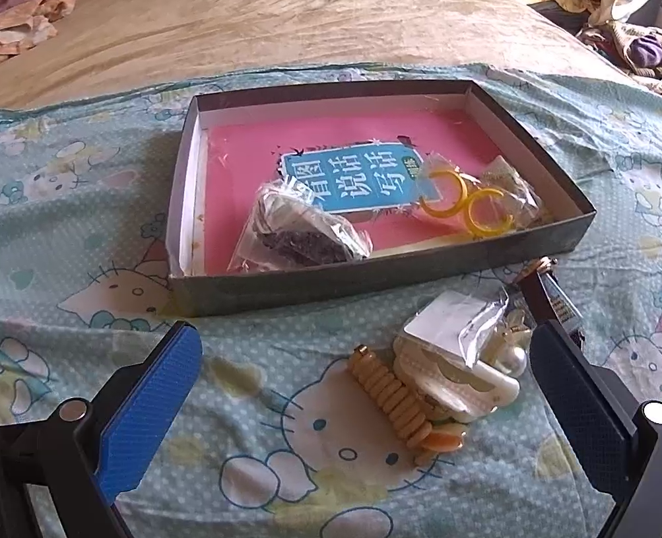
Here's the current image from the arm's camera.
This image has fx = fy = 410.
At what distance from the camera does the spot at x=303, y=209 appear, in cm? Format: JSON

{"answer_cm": 24.5}

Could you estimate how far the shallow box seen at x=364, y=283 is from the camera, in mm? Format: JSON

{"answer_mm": 247}

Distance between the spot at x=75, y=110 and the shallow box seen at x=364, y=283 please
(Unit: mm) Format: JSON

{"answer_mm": 423}

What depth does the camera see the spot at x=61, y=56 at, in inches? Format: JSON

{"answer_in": 21.2}

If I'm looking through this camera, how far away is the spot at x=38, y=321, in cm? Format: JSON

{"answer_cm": 22.1}

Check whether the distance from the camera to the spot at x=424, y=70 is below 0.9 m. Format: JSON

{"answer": true}

